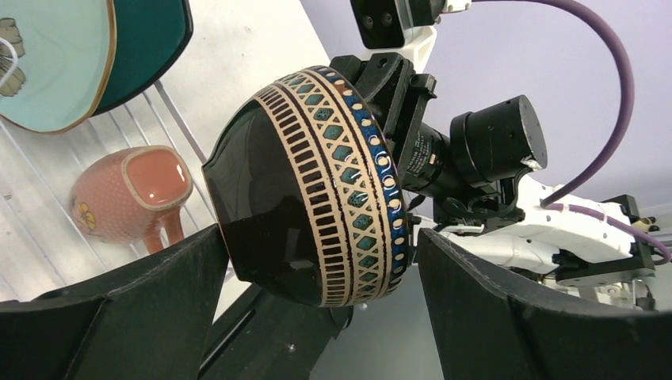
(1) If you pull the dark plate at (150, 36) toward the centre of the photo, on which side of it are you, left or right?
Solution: Right.
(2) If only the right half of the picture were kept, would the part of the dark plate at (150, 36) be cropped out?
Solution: Yes.
